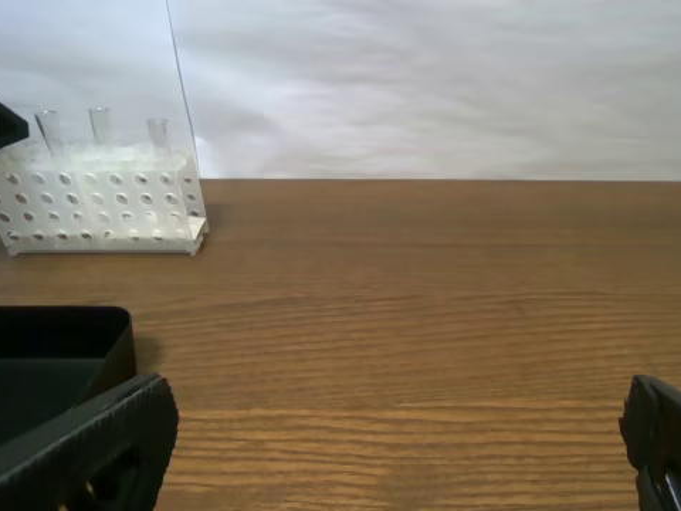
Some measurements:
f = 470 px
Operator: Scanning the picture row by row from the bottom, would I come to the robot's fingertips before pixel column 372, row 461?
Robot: No.
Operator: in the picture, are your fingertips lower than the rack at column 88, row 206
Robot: Yes.
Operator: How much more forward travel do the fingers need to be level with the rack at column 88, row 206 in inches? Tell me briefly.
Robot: 12 inches more.
